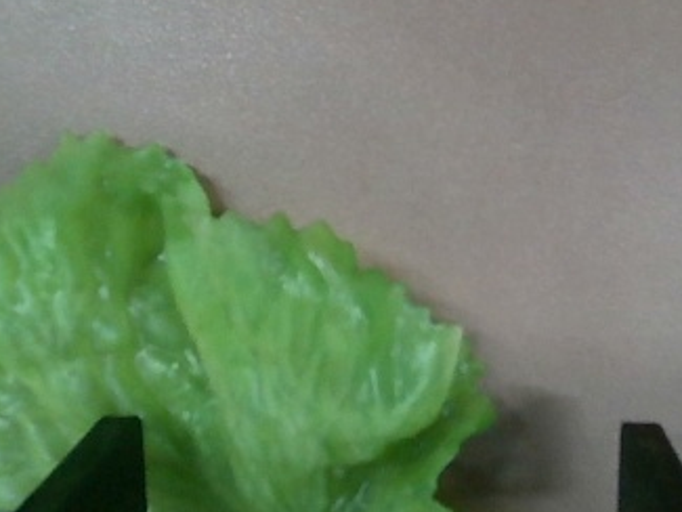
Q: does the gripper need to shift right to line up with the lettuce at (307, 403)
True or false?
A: False
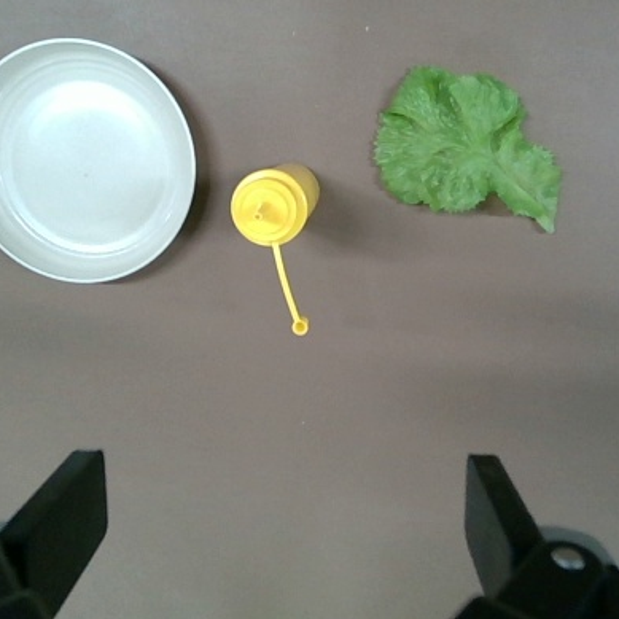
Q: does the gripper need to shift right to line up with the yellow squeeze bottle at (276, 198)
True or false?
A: False
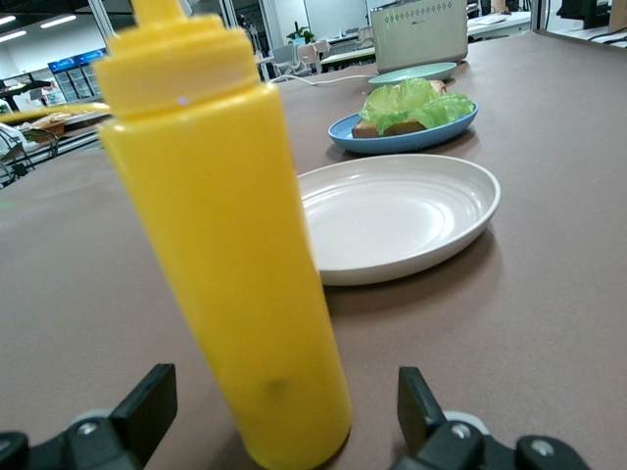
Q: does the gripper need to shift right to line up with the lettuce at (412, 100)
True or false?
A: True
